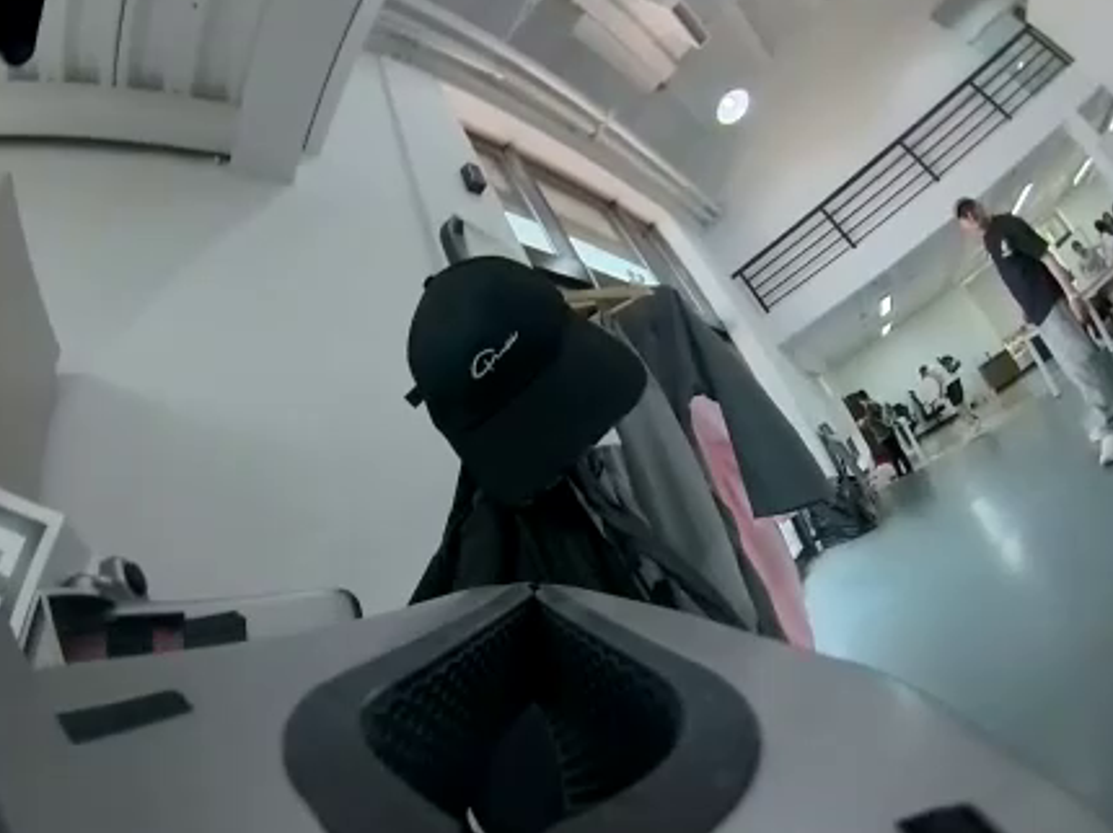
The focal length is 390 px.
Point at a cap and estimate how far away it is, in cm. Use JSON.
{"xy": [521, 378], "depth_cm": 29.7}
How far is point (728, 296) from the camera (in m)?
4.586
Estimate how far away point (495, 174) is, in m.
3.101
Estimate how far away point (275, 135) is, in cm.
97.1
